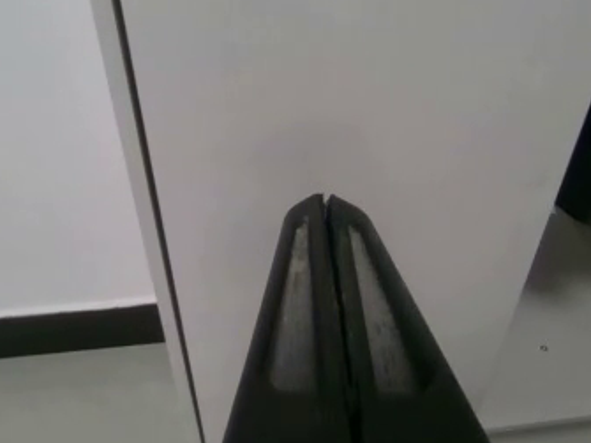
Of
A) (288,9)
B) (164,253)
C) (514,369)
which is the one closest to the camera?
(288,9)

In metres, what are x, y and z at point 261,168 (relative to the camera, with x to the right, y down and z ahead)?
(-0.016, -0.024, 0.266)

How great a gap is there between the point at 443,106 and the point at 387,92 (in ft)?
0.096

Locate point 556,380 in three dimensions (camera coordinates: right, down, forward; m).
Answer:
(0.236, 0.144, 0.527)

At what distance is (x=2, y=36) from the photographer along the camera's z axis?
0.465 metres

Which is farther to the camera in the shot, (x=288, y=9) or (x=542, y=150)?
(x=542, y=150)

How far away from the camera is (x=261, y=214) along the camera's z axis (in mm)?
282

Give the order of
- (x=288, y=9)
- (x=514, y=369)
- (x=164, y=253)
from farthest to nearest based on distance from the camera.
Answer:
(x=514, y=369)
(x=164, y=253)
(x=288, y=9)

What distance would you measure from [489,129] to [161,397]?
0.503 meters

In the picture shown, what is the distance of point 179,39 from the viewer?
22.1 cm

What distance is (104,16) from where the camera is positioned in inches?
8.27

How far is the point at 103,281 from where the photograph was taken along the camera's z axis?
0.643 meters

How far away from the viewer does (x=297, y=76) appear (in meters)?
0.241

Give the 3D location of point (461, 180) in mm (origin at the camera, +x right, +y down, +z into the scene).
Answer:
(83, -20, 295)

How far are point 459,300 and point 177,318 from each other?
170 mm

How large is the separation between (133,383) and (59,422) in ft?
0.287

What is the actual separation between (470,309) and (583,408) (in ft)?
0.747

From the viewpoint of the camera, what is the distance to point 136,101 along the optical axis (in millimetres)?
233

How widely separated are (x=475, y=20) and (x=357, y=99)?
0.186ft

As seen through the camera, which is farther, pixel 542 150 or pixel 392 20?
pixel 542 150

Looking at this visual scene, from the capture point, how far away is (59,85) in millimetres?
497

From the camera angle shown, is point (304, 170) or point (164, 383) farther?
point (164, 383)

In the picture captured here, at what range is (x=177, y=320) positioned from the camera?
319 millimetres
